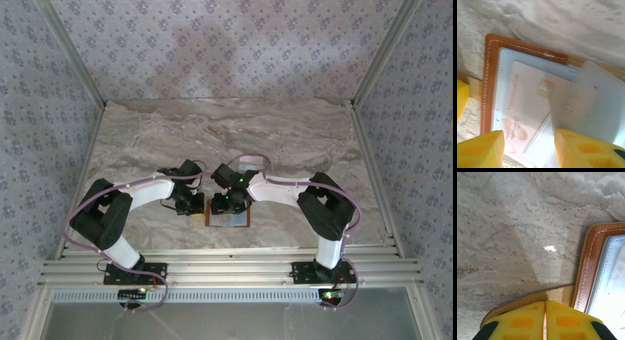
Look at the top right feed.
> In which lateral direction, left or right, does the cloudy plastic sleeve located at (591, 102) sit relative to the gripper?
Right
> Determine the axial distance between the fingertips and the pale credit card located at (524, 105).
1.5 cm
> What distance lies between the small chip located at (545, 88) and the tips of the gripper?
3.5 cm
